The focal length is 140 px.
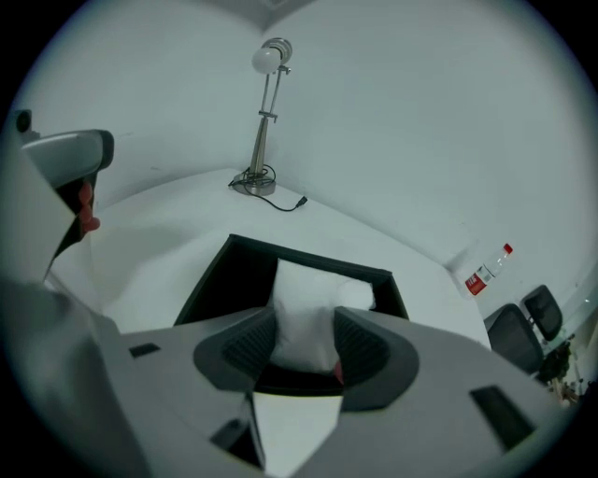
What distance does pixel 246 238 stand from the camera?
14.5 cm

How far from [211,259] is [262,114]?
1.340ft

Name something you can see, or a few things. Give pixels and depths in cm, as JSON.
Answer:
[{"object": "open black box", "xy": [219, 281], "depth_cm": 12.4}, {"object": "white tissue", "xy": [305, 303], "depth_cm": 11.4}]

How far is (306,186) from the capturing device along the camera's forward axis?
0.533 m

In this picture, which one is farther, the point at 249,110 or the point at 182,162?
the point at 249,110

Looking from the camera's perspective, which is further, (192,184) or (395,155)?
(192,184)

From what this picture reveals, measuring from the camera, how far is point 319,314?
0.110 metres

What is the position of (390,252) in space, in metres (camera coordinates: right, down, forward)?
(0.261, 0.044, 0.377)

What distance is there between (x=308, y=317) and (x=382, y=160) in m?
0.476

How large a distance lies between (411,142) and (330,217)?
0.348 meters

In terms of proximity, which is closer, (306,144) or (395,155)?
(395,155)

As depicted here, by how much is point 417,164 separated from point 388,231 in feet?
0.792

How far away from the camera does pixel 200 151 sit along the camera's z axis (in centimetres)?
45.5

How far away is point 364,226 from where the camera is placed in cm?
45.6

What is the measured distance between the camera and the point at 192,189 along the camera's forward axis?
38.6 centimetres

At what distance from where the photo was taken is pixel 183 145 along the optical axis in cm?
38.3

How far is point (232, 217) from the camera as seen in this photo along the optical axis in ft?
1.084

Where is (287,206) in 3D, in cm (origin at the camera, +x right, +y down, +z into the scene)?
(-4.5, -9.6, 43.0)
